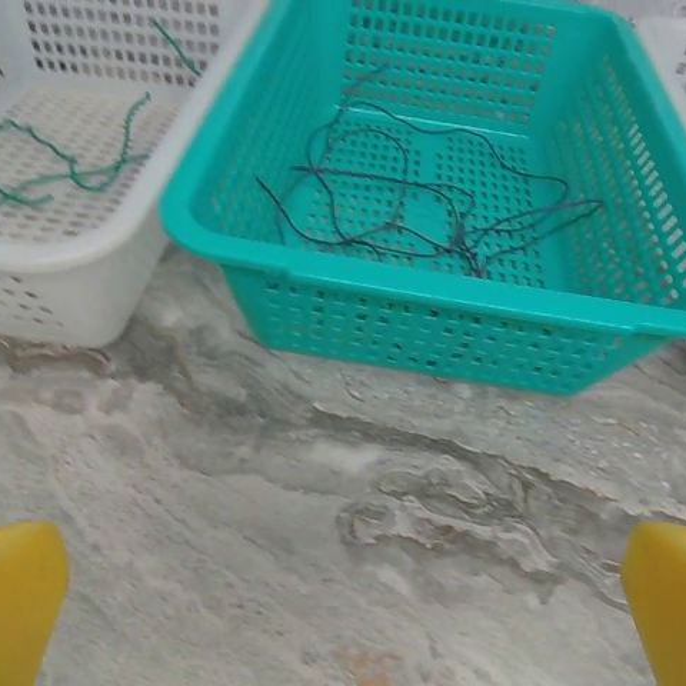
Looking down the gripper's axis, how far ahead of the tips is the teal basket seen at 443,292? Something like 5.5 in.
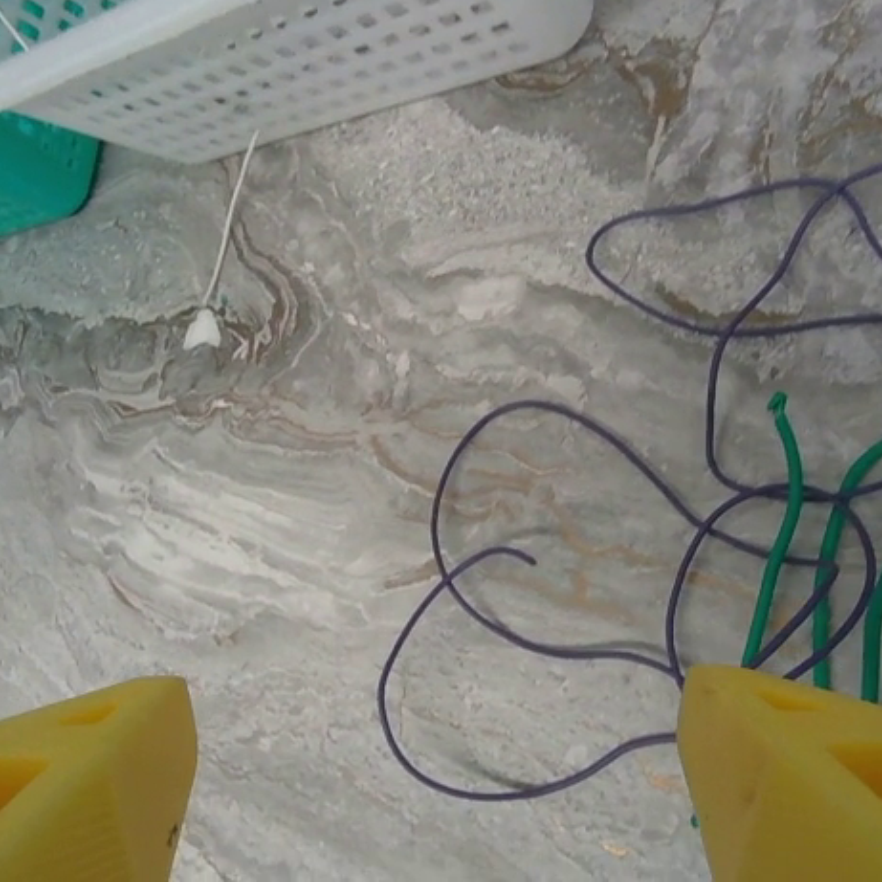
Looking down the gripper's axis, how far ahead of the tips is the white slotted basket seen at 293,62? Something like 7.7 in.
